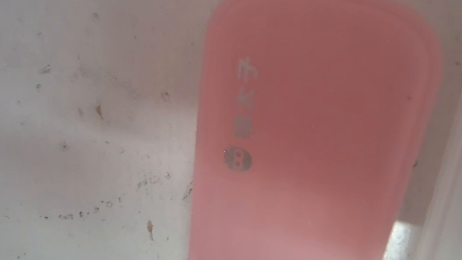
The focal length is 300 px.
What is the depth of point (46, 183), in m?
0.174
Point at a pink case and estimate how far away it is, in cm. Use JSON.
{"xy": [320, 81], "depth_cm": 10.9}
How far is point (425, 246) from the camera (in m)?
0.113
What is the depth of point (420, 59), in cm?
9.7
